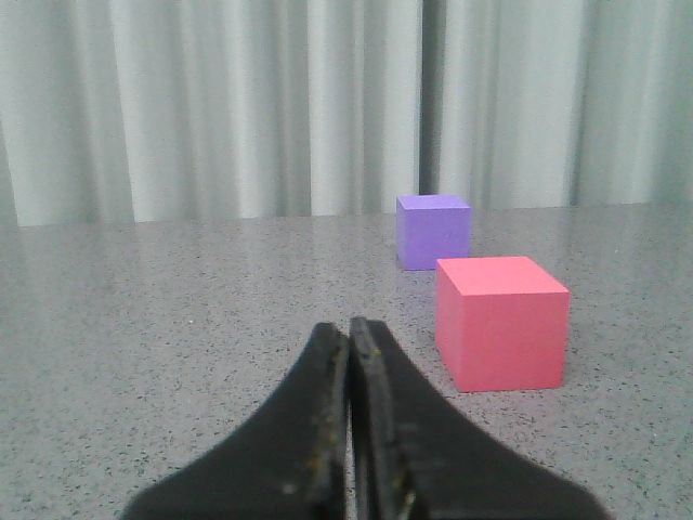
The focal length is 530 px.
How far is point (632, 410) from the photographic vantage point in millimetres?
290

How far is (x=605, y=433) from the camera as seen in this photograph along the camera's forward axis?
0.27 metres

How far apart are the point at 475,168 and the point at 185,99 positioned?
40.2 cm

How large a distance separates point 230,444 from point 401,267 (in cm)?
45.4

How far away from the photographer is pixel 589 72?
726 mm

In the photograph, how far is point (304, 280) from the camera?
0.49 m

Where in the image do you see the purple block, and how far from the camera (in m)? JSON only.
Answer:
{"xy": [432, 231], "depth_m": 0.497}

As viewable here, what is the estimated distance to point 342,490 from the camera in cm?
7.2

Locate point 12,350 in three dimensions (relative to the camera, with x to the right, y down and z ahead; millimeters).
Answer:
(-231, 79, 369)

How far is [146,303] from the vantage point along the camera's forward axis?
1.445 ft

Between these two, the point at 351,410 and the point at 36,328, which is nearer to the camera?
the point at 351,410

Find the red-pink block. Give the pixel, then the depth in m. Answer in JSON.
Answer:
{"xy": [501, 322], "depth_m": 0.297}

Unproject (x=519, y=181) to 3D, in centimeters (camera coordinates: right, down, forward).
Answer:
(24.2, -7.7, 75.1)

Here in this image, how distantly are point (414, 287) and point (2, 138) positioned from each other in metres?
0.55

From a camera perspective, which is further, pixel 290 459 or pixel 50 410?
pixel 50 410

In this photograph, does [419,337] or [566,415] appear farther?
[419,337]

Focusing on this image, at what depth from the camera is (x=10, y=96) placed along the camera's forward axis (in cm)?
65.0

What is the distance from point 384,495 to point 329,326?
0.05 meters

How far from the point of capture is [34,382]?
0.33m
